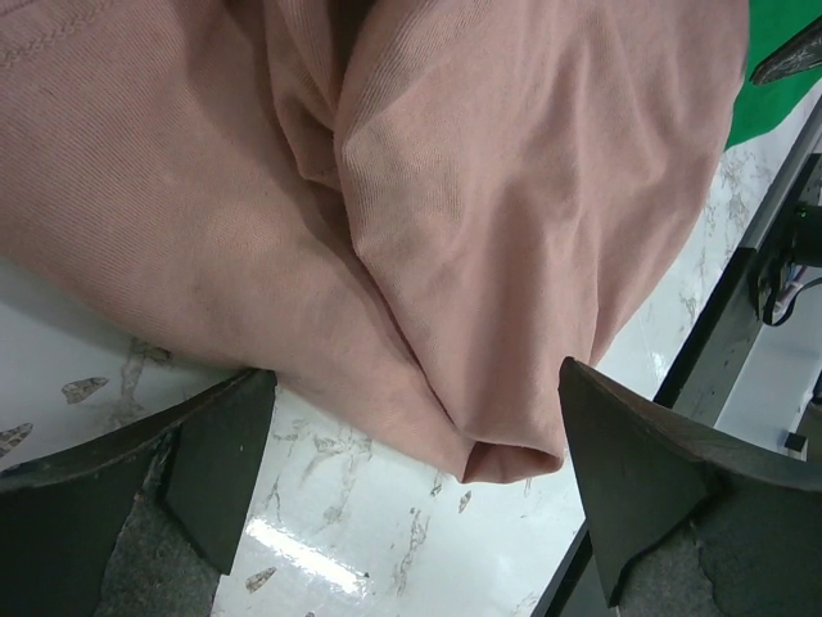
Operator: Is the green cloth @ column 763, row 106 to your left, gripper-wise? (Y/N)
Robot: N.
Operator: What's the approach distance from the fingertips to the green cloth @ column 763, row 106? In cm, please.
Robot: That'd be 21.1 centimeters.
